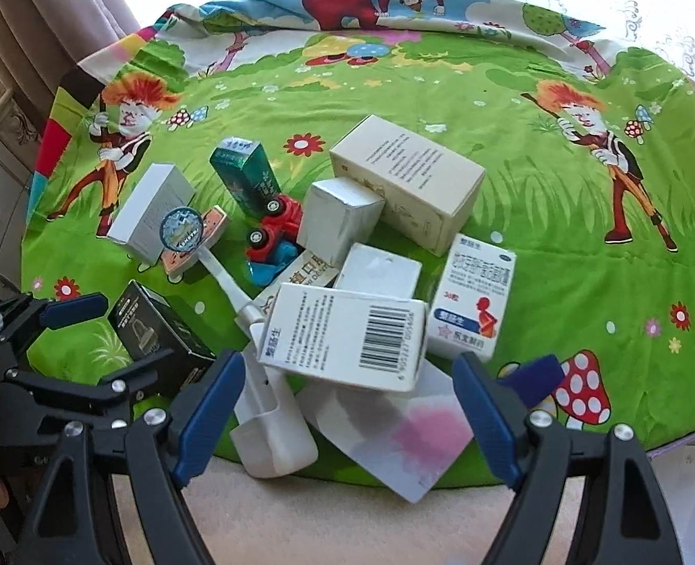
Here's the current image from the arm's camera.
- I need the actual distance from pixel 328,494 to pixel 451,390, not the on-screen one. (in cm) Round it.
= 9
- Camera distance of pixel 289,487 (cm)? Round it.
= 16
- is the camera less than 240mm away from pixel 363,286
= yes
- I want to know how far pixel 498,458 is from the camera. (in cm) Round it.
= 7
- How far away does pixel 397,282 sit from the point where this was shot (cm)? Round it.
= 18
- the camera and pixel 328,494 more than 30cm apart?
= no
